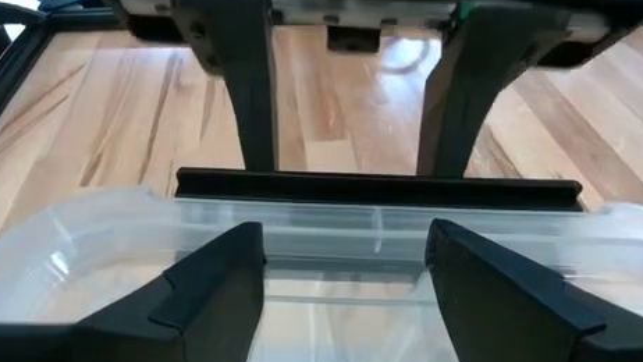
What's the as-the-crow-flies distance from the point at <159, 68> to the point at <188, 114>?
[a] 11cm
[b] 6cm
b
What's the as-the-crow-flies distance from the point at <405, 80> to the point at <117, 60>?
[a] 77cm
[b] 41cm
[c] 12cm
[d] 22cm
d
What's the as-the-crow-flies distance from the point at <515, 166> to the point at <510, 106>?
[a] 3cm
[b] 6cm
b
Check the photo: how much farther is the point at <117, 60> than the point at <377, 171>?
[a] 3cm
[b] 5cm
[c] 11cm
b
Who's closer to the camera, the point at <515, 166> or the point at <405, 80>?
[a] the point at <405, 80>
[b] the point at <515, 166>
b
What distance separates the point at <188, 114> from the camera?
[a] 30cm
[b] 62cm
a
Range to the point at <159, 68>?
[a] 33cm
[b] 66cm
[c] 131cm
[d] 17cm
a
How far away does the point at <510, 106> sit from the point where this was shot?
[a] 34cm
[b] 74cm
a
